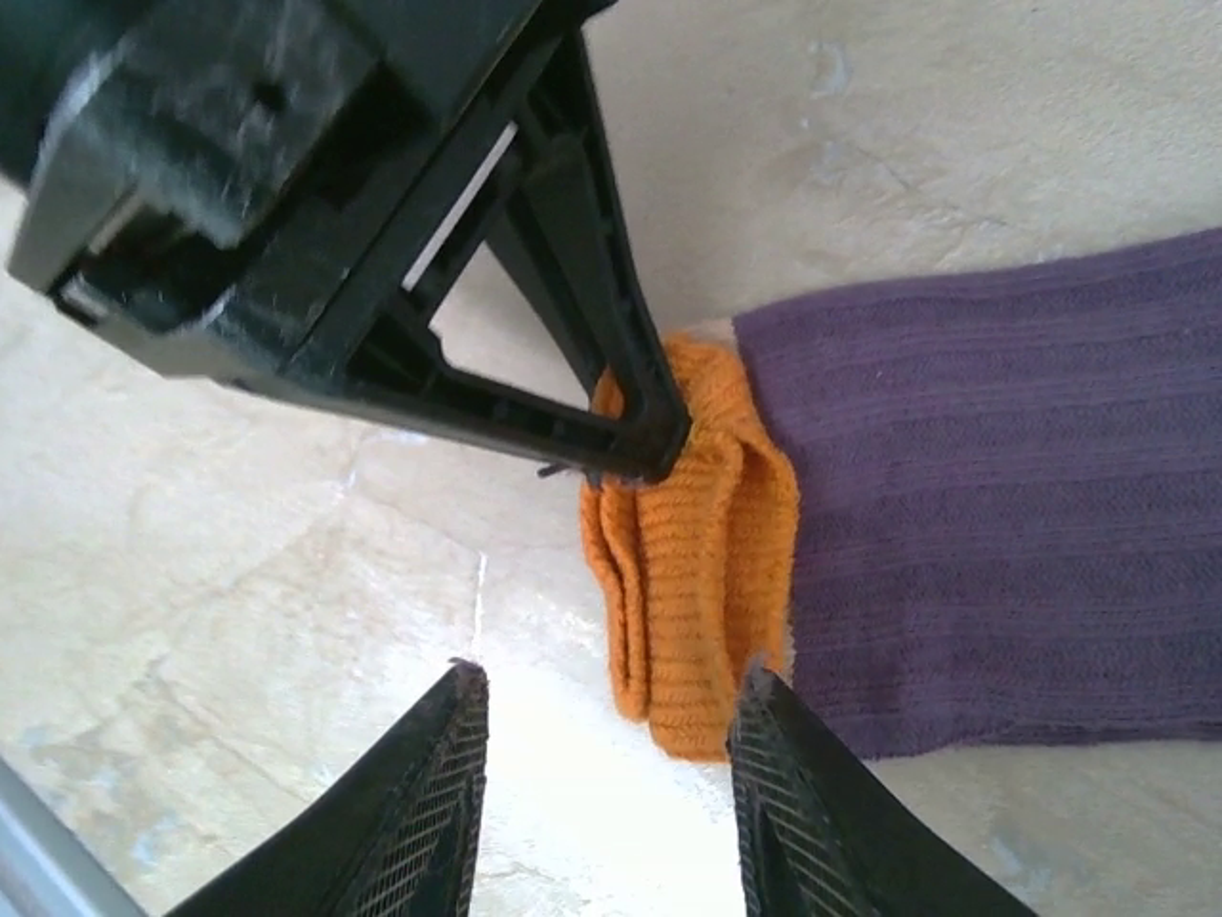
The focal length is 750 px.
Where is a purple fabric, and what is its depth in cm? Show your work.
Pixel: (999, 438)
Endpoints: (977, 273), (1050, 742)
Span in the image = sqrt((1050 - 977)^2 + (742 - 273)^2) = 475 px
True span: about 8.9 cm
Distance = focal length * true span / span in the image = 750 * 8.9 / 475 = 14.1 cm
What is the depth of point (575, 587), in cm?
16.9
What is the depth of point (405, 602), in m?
0.184
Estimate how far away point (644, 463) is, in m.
0.141
